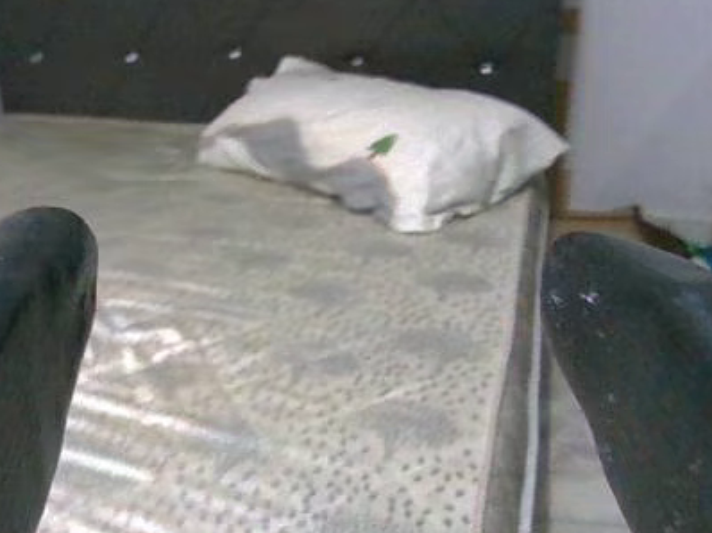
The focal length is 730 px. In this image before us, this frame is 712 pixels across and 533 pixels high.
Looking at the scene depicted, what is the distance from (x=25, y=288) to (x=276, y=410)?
688 millimetres

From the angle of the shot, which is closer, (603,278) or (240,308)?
(603,278)

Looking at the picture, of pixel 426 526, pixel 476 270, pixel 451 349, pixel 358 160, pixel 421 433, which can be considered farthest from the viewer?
pixel 358 160

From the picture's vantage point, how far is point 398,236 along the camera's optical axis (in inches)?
43.81

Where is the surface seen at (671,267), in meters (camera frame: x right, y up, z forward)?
(0.035, 0.000, 0.087)

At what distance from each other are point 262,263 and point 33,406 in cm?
95.8

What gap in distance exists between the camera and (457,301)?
94.8 cm

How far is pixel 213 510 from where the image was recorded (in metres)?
0.631

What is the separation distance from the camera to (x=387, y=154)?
1.173 meters

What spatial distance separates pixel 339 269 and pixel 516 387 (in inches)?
12.23

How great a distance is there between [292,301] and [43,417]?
86.1 centimetres

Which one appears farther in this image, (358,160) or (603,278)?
(358,160)

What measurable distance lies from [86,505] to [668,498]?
636mm

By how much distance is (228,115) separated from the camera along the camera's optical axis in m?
1.376

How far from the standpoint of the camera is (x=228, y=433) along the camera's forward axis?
0.716 meters

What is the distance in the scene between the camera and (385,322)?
0.898 m

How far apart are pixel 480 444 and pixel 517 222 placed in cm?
50.1

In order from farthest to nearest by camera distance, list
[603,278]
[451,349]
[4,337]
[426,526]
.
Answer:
[451,349] → [426,526] → [603,278] → [4,337]

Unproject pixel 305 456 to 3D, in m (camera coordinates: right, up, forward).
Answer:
(-0.049, -0.175, 0.693)

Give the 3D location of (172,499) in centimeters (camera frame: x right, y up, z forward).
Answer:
(-16.0, -20.2, 64.0)

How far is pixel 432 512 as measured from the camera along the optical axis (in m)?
0.641

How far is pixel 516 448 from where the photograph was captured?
731 mm

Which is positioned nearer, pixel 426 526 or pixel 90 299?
pixel 90 299
